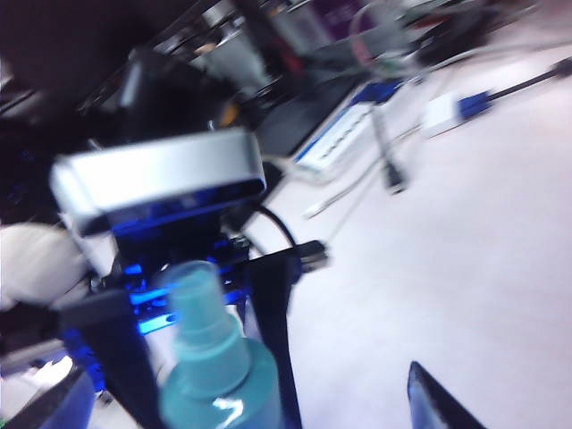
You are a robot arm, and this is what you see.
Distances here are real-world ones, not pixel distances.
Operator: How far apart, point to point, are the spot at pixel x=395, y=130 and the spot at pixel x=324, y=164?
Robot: approximately 9.9 cm
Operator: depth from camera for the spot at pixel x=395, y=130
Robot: approximately 51.4 cm
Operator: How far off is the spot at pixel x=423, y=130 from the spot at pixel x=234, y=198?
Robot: approximately 36.9 cm
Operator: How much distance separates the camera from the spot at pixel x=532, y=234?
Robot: approximately 31.2 cm
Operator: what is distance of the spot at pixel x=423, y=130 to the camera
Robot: approximately 47.6 cm
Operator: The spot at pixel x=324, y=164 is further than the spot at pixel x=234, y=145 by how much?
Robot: approximately 35.6 cm
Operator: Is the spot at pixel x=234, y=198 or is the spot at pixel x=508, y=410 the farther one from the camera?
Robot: the spot at pixel x=508, y=410
